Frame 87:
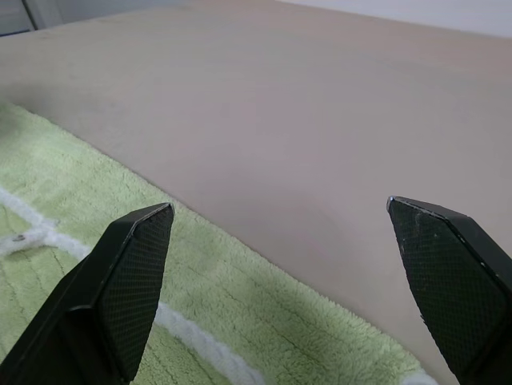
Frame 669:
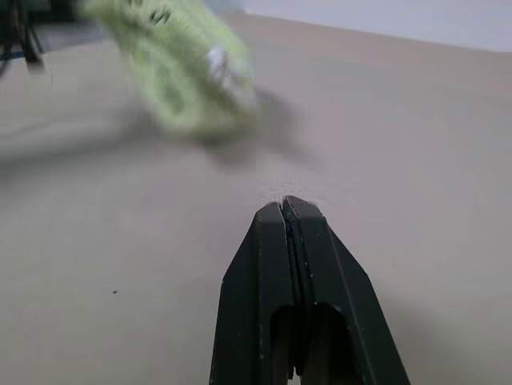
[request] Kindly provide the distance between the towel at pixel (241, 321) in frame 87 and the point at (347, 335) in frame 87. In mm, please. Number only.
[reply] 47
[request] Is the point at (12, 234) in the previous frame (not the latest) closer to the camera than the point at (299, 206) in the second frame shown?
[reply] Nope
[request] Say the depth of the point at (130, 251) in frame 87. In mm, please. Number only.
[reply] 70
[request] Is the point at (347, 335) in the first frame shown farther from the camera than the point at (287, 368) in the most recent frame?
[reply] Yep
